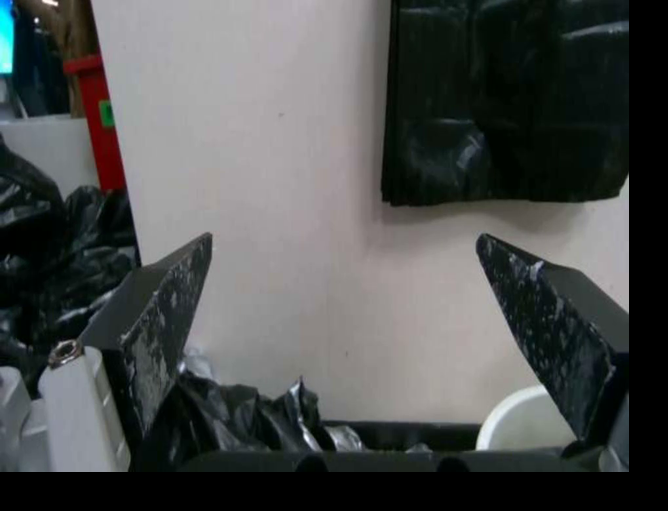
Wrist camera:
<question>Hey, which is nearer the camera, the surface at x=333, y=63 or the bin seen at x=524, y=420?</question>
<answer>The bin seen at x=524, y=420.</answer>
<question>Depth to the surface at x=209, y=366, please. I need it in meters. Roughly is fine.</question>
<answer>0.58m.</answer>
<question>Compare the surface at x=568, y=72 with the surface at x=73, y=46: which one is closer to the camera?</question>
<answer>The surface at x=568, y=72.</answer>
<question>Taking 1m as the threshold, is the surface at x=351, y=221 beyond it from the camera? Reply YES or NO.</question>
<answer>NO.</answer>
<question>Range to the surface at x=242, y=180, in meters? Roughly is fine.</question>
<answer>0.52m.</answer>
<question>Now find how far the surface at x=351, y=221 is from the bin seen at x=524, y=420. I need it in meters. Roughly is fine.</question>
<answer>0.29m.</answer>
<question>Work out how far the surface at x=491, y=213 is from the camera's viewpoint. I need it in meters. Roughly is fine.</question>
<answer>0.49m.</answer>
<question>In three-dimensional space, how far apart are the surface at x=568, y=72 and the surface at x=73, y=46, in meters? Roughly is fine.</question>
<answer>1.10m.</answer>
